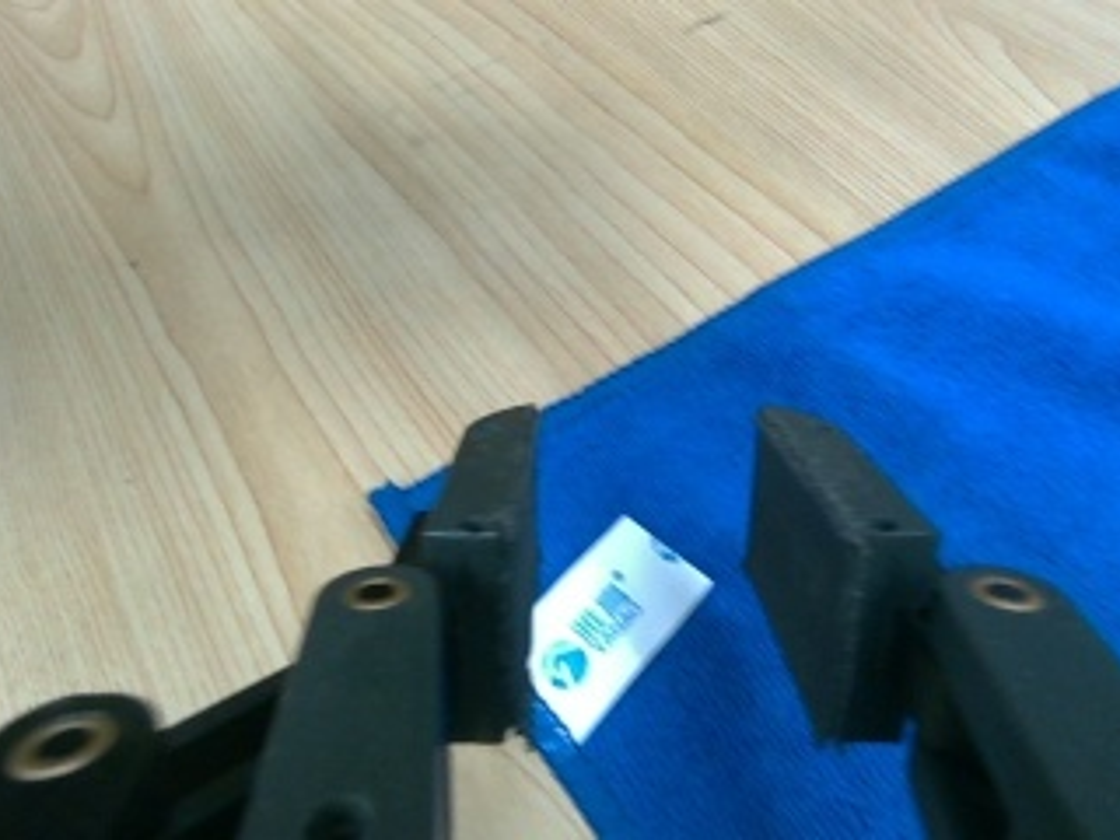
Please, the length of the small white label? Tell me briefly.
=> Roughly 3cm at its longest.
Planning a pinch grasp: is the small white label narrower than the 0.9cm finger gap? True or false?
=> false
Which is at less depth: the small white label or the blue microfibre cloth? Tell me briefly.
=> The small white label, I think.
